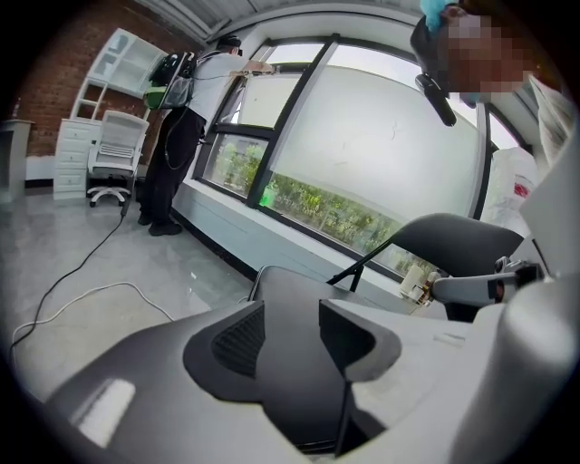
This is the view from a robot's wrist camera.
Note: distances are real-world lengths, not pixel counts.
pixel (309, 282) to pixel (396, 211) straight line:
89 centimetres
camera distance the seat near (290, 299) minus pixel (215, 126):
-92 centimetres
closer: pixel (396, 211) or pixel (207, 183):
pixel (396, 211)
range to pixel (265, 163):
100 centimetres
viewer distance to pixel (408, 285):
69 centimetres
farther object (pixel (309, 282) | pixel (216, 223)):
pixel (216, 223)
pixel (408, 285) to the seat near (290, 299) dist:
88 centimetres
